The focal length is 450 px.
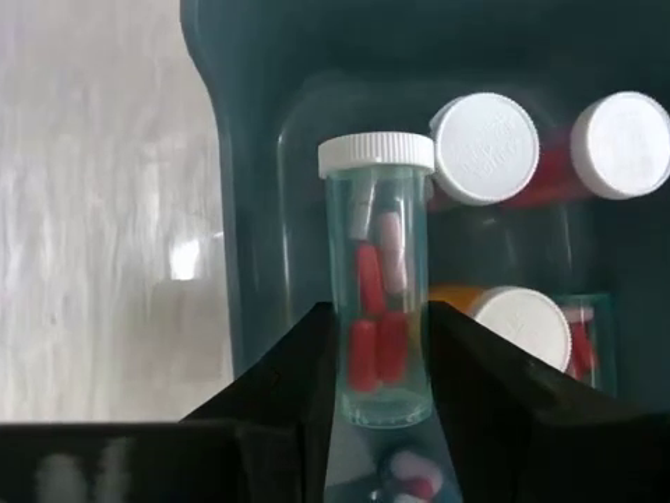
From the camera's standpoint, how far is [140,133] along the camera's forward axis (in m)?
0.160

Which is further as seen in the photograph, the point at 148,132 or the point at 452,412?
the point at 148,132

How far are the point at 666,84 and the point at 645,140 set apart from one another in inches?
1.47

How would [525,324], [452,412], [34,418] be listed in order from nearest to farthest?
[452,412] < [525,324] < [34,418]

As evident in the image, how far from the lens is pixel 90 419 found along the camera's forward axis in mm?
156

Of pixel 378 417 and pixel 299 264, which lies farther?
pixel 299 264

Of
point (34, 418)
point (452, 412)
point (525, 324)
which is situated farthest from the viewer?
point (34, 418)

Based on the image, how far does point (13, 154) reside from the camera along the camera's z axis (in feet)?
0.508

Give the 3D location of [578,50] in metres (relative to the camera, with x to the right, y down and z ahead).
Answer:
(0.079, -0.065, 0.143)

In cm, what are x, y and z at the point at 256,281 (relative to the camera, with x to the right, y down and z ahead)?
(-2.3, 0.9, 13.5)

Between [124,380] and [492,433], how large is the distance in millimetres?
132

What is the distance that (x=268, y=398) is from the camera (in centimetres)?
6.3

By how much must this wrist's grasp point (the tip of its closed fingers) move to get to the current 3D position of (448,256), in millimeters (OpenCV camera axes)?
(29, -16, 60)

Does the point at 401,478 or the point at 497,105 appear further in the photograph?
the point at 401,478

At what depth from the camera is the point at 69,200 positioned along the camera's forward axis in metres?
0.157

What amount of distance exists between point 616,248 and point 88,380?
190mm

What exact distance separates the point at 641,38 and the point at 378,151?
0.098 meters

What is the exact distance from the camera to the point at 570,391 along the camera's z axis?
0.063 meters

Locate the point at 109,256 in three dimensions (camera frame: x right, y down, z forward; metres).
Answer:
(-0.078, 0.002, 0.158)

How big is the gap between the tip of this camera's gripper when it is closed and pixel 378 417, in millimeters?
22

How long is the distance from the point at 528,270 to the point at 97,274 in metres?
0.156

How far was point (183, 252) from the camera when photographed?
0.161m

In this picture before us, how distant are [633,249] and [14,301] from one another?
0.211 meters

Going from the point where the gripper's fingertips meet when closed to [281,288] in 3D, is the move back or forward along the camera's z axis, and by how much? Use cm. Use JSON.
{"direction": "forward", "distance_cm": 4.9}

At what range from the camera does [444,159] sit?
0.349 ft

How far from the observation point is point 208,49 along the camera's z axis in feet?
0.311

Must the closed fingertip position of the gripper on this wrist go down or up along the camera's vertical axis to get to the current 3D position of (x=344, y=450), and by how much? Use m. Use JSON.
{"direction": "down", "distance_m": 0.053}
